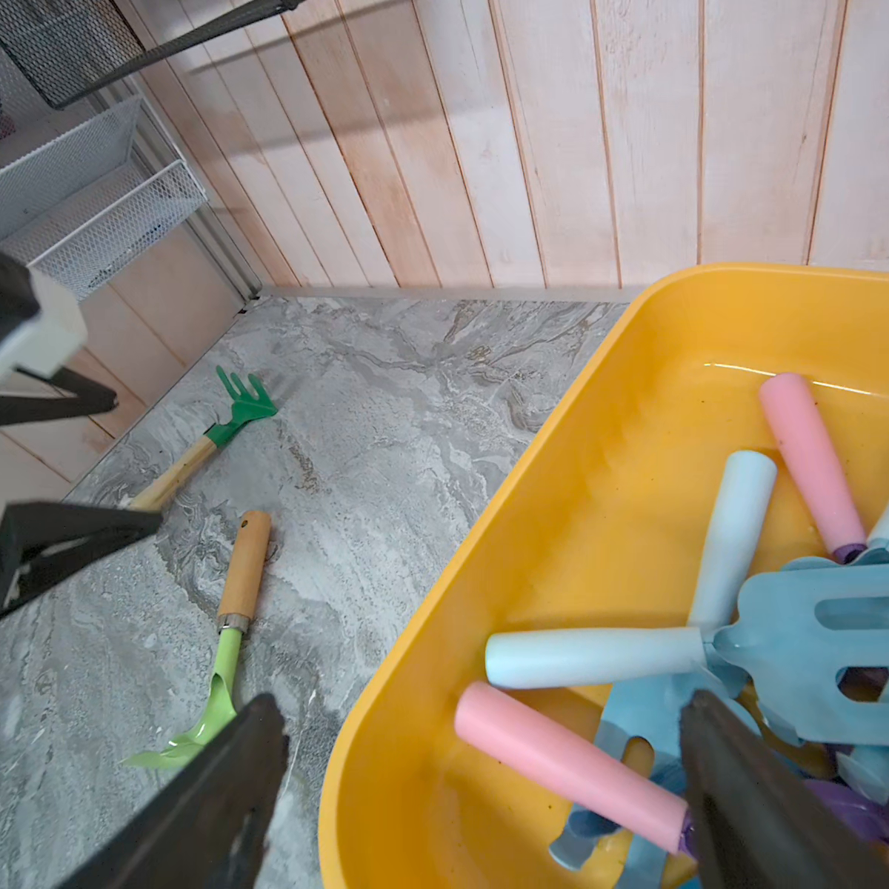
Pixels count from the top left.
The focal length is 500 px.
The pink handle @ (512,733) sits 14.5 centimeters from the gripper's fingertips.
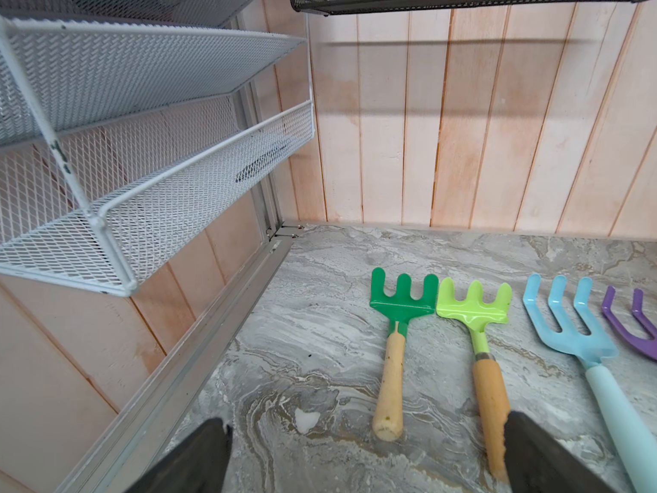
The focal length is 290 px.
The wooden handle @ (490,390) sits 16.6 centimeters from the gripper's fingertips.
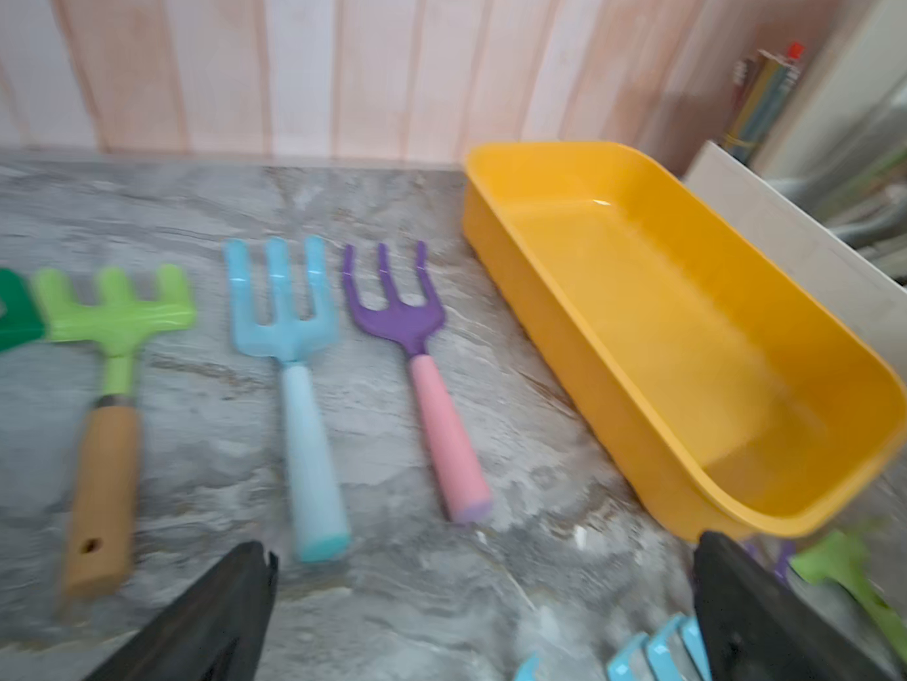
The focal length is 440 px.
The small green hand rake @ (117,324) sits 27.7 centimeters from the gripper's fingertips.
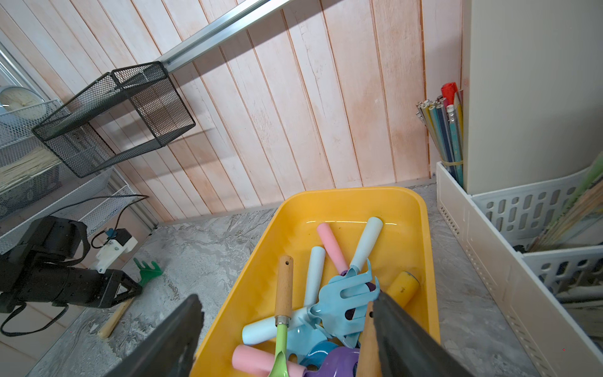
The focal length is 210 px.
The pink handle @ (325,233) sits 29.8 centimeters from the gripper's fingertips.
